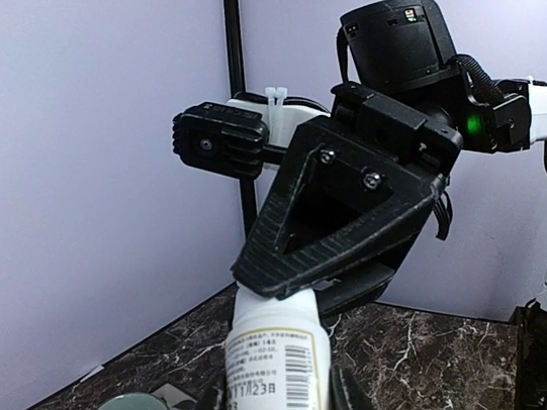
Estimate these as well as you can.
The surface at [46, 204] appears at a camera distance of 522 mm.
The distance from the camera to the surface at [53, 269] exceeds that to the surface at [4, 278] by 80 mm.
The real-world distance between the surface at [4, 278] and the surface at [242, 144] is approximately 541 mm.
In this image, the depth of the surface at [58, 105] is roughly 523 mm.
From the lens, the surface at [242, 144] is about 181 mm away.
Taking depth into account, the surface at [265, 154] and the surface at [58, 105] are 531 mm apart.
